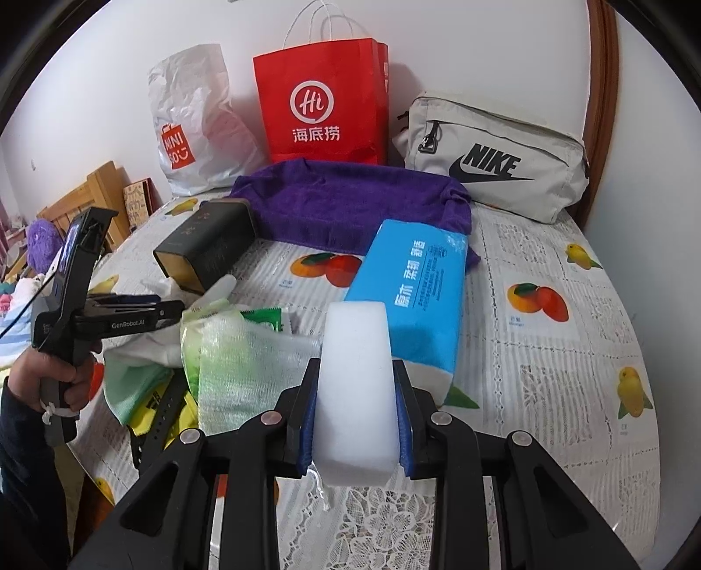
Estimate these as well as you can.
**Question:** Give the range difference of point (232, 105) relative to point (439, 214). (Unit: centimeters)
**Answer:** 12.1 cm

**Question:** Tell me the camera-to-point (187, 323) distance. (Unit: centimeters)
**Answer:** 18.8 cm

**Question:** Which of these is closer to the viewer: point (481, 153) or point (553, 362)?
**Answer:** point (553, 362)

